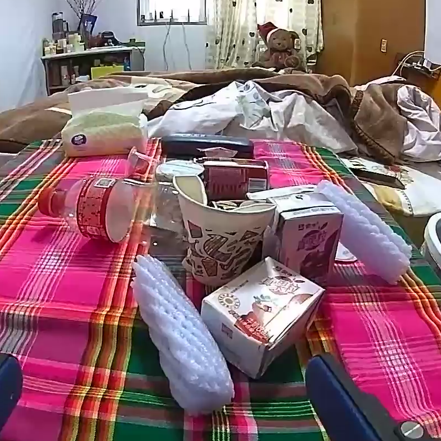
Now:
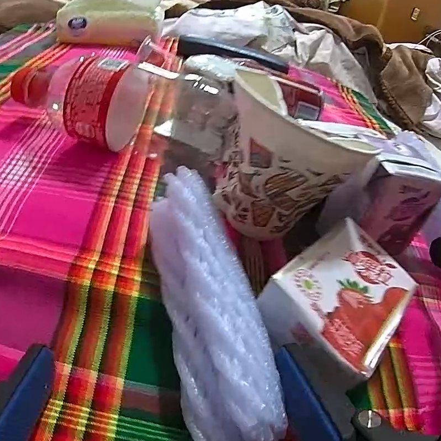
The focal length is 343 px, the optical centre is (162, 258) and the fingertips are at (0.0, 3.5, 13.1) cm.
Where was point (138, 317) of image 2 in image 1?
[134, 338]
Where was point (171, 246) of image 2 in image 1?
[141, 300]
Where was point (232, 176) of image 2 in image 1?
[189, 246]
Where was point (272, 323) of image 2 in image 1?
[213, 329]
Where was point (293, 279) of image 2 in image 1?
[217, 299]
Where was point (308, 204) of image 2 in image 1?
[242, 254]
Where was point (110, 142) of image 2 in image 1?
[111, 237]
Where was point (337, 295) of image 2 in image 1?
[252, 305]
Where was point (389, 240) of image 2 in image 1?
[310, 265]
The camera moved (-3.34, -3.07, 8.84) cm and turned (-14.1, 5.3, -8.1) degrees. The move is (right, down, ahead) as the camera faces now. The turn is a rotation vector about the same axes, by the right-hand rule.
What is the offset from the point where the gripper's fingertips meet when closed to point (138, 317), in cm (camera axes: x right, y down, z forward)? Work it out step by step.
In image 1: (134, 338)
Lens distortion: small
Corrected for the turn = (134, 338) rotated by (14.1, -5.3, 8.1) degrees = (98, 246)
Disparity in y = 246 - 317 = -71 px
Pixels from centre = 246 - 258 = -12 px
Depth = (focal length * move down - pixels from centre * move ahead) / disparity = (343 * (-3.07) - (-12) * 8.84) / (-71) = (-1053.01 - (-106.08)) / (-71) = -946.93 / (-71) = 13.3 cm
Right of the camera = (x - centre x) * depth / focal length = (138 - 162) * 13.3 / 343 = -0.9 cm
Down from the camera = (y - centre y) * depth / focal length = (317 - 258) * 13.3 / 343 = 2.3 cm
Offset = (right, down, depth) - fingertips = (-0.9, 2.3, 13.3) - (0.0, 3.5, 13.1) = (-0.9, -1.2, 0.2) cm
Is that point where the fingertips would close? maybe
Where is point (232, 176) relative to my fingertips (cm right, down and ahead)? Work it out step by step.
In image 1: (189, 246)
Lens distortion: small
Corrected for the turn = (189, 246) rotated by (14.1, -5.3, 8.1) degrees = (165, 161)
Disparity in x = 165 - 232 = -67 px
Pixels from centre = 165 - 162 = 3 px
Depth = (focal length * move right - pixels from centre * move ahead) / disparity = (343 * (-3.34) - 3 * 8.84) / (-67) = (-1145.62 - 26.52) / (-67) = -1172.14 / (-67) = 17.5 cm
Right of the camera ~ 3.7 cm
Down from the camera ~ -4.4 cm
Offset = (right, down, depth) - fingertips = (3.7, -4.4, 17.5) - (0.0, 3.5, 13.1) = (3.7, -7.9, 4.4) cm
Is that point where the fingertips would close? no
